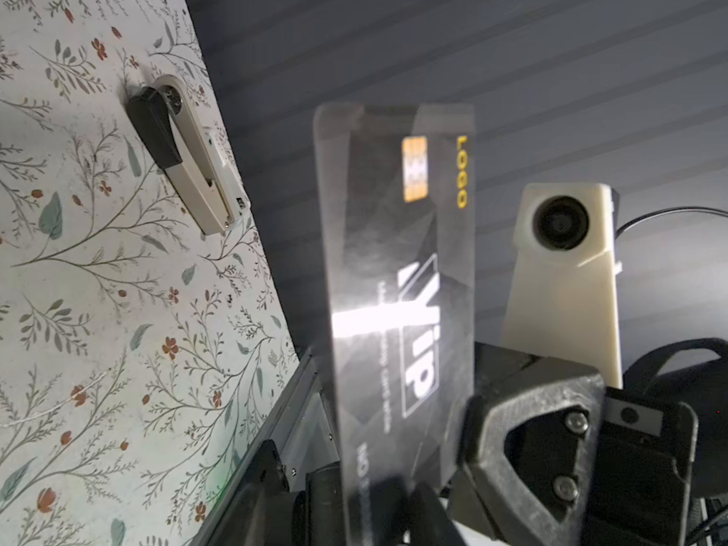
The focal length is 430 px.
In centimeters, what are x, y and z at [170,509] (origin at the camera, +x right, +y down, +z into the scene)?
(-14.9, 16.8, 32.1)

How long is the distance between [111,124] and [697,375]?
43.5 cm

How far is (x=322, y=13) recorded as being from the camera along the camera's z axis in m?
0.566

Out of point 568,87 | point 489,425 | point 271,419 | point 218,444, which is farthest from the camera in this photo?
point 568,87

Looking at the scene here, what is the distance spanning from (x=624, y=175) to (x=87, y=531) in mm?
649

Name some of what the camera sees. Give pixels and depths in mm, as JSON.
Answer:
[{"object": "dark card", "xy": [397, 292], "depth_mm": 79}]

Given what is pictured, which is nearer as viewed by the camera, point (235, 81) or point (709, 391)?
point (709, 391)

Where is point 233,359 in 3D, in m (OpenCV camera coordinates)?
(-0.142, 0.088, 0.458)

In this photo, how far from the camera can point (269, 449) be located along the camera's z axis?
0.479 metres

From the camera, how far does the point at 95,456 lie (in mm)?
267

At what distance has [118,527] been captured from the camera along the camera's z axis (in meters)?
0.273

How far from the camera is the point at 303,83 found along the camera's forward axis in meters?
0.592

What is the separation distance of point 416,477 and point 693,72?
642 mm

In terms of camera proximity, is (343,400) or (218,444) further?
(218,444)

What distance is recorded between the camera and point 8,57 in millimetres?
265

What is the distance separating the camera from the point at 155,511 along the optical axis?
1.004 ft

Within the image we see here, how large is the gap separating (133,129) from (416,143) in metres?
0.384

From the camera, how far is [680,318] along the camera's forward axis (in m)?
0.613
